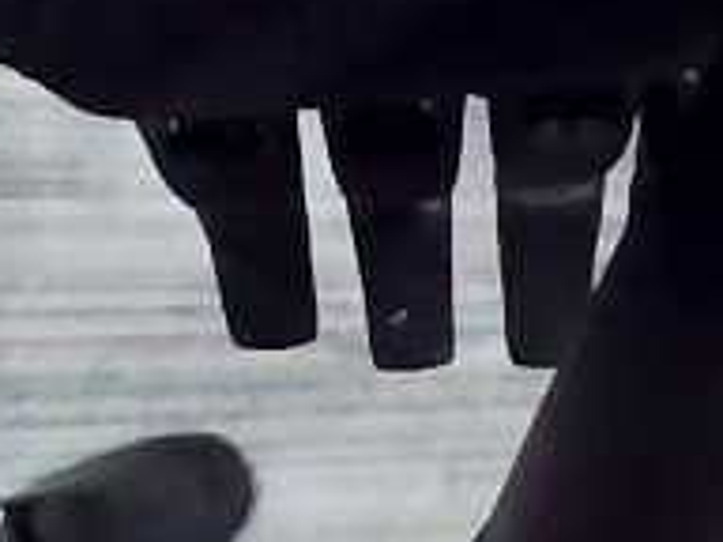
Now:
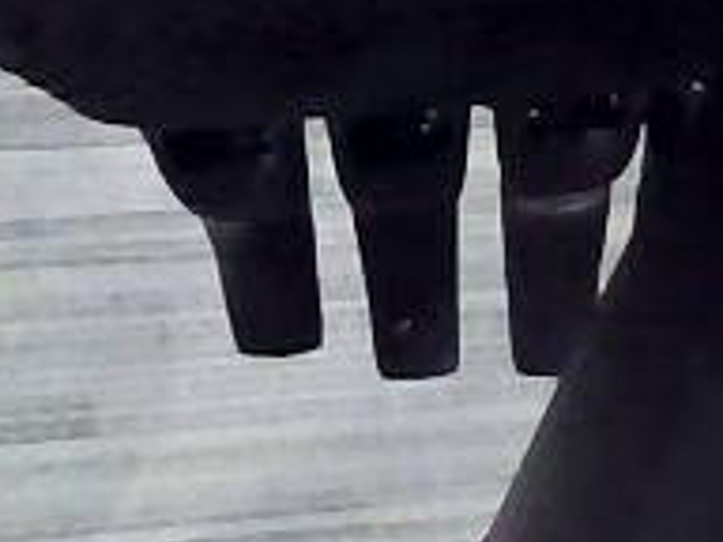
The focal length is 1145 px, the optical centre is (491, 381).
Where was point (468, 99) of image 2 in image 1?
on the gripper
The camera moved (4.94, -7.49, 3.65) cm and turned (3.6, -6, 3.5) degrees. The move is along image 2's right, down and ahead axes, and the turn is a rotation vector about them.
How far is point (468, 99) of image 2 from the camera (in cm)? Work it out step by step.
Same point in image 1: it moves with the camera, so can't triangulate
Depth by eye ≈ 7.7 cm
